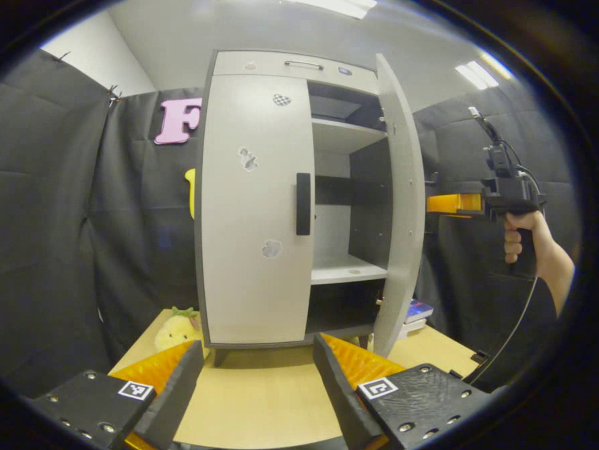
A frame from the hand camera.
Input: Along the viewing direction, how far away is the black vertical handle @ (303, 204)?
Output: Roughly 49.9 centimeters
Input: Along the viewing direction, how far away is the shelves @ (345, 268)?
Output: Roughly 66.9 centimeters
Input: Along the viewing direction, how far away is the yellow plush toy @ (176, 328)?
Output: Roughly 54.6 centimeters
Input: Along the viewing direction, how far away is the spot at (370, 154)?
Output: Roughly 68.2 centimeters
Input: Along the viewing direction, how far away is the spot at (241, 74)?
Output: Roughly 46.6 centimeters
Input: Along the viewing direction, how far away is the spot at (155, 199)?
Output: Roughly 88.1 centimeters
